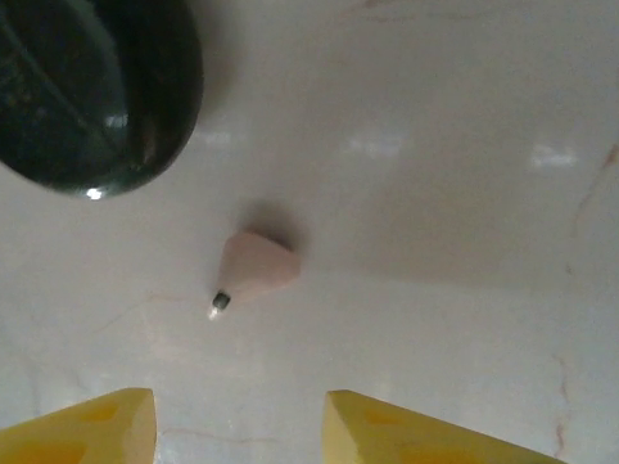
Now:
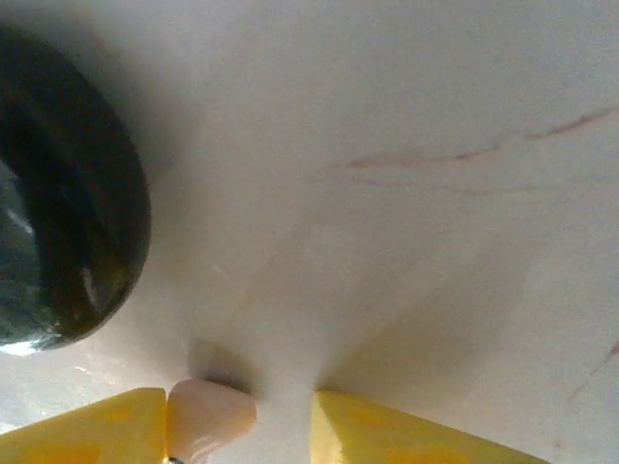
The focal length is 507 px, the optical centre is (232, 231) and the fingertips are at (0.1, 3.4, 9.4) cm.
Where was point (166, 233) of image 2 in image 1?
[217, 94]
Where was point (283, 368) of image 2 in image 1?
[318, 219]
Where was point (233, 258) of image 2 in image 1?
[272, 114]
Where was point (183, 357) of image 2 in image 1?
[234, 212]
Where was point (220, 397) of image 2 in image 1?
[265, 251]
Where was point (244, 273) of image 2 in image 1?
[282, 124]
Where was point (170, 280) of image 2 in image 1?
[222, 140]
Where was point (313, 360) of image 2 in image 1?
[344, 212]
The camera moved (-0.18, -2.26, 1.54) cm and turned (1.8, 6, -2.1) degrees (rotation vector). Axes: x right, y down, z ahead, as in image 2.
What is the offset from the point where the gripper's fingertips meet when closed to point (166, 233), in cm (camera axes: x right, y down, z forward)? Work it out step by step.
In image 1: (217, 94)
Lens distortion: small
With the camera's turn undone = (217, 94) rotated by (-1.8, -6, 2.1) degrees = (169, 109)
Parallax in y = 109 - 233 = -124 px
Pixels from centre = 109 - 231 = -122 px
Depth = (focal length * move down - pixels from centre * move ahead) / parallax = (507 * (-2.26) - (-122) * 1.54) / (-124) = (-1145.82 - (-187.88)) / (-124) = -957.94 / (-124) = 7.7 cm
Right of the camera = (x - centre x) * depth / focal length = (166 - 232) * 7.7 / 507 = -1.0 cm
Down from the camera = (y - centre y) * depth / focal length = (233 - 231) * 7.7 / 507 = 0.0 cm
Offset = (right, down, depth) - fingertips = (-1.0, 0.0, 7.7) - (0.1, 3.4, 9.4) = (-1.1, -3.4, -1.7) cm
Between the fingers? no
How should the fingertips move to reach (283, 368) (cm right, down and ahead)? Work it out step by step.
In image 1: (318, 219)
Lens distortion: small
With the camera's turn undone = (318, 219) rotated by (-1.8, -6, 2.1) degrees = (264, 237)
Parallax in y = 237 - 368 = -131 px
Pixels from centre = 237 - 231 = 6 px
Depth = (focal length * move down - pixels from centre * move ahead) / parallax = (507 * (-2.26) - 6 * 1.54) / (-131) = (-1145.82 - 9.24) / (-131) = -1155.06 / (-131) = 8.8 cm
Right of the camera = (x - centre x) * depth / focal length = (283 - 232) * 8.8 / 507 = 0.9 cm
Down from the camera = (y - centre y) * depth / focal length = (368 - 231) * 8.8 / 507 = 2.4 cm
Offset = (right, down, depth) - fingertips = (0.9, 2.4, 8.8) - (0.1, 3.4, 9.4) = (0.8, -1.0, -0.6) cm
Between the fingers? maybe
